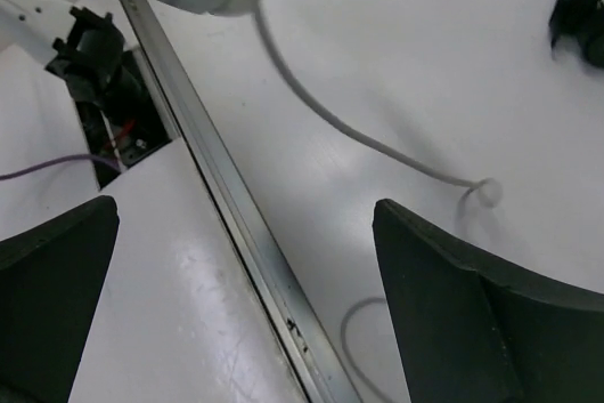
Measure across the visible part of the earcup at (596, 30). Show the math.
Physical span ≈ 5.1 cm
Endpoints: (596, 11), (596, 65)
Apparent span = 65 - 11 = 54 px
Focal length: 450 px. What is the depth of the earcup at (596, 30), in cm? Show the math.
Depth = focal length × physical span / apparent span = 450 × 5.1 / 54 = 42.5 cm
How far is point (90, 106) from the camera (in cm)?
65.4
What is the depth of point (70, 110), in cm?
66.7
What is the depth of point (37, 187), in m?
0.617
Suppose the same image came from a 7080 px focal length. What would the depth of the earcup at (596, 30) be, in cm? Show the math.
Depth = focal length × physical span / apparent span = 7080 × 5.1 / 54 = 668.7 cm
